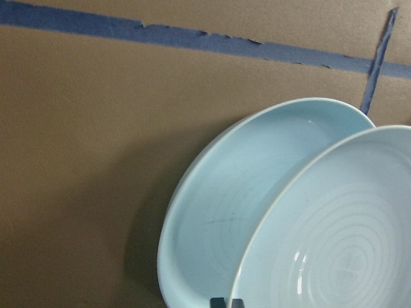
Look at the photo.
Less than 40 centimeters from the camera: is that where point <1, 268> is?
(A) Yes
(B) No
(A)
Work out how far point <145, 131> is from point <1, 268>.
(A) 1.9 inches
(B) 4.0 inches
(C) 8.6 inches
(B)
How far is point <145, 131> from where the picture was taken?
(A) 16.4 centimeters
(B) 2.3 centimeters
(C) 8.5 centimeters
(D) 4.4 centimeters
(A)
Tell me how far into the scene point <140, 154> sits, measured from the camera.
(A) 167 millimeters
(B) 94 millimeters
(A)
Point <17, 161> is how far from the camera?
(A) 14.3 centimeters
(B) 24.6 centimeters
(A)
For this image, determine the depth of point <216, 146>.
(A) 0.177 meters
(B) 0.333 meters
(A)
